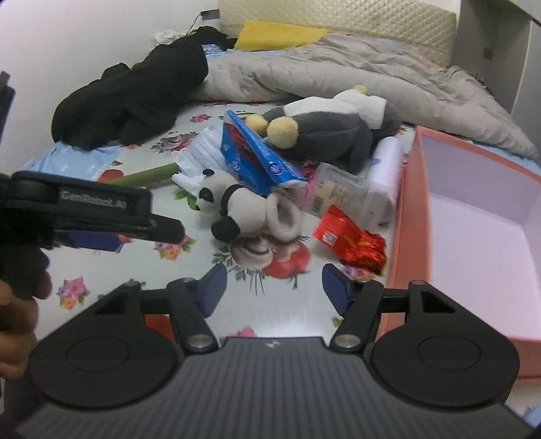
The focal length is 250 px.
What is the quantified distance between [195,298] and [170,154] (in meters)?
0.482

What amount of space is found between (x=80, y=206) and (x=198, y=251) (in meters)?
0.230

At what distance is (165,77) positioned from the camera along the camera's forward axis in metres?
0.547

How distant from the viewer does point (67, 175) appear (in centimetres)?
47.7

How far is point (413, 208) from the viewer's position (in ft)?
0.845

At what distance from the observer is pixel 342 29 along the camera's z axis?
1441 millimetres

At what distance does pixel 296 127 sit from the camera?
0.359 m

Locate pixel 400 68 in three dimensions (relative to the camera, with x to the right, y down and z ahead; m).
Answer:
(0.474, -0.537, 0.746)

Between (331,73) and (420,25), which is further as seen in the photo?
(420,25)

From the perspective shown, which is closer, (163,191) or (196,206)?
(196,206)

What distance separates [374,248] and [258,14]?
1.978 meters

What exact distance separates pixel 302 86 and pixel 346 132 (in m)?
0.322

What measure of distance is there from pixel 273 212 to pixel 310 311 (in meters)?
0.133

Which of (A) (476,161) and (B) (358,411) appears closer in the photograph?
(B) (358,411)

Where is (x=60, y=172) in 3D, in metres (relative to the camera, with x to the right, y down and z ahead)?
(-0.580, -0.106, 0.491)

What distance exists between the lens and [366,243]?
12.06 inches

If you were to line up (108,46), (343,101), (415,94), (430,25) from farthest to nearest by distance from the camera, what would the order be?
1. (430,25)
2. (108,46)
3. (415,94)
4. (343,101)

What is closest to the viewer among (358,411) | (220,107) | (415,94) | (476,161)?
(358,411)

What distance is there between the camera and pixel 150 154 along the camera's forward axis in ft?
1.670

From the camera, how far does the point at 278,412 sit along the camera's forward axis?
3.8 cm

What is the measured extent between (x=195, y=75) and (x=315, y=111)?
1.451ft

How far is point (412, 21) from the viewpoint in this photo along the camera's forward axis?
1227 millimetres

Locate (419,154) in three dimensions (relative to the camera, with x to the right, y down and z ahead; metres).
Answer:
(0.195, -0.077, 0.292)
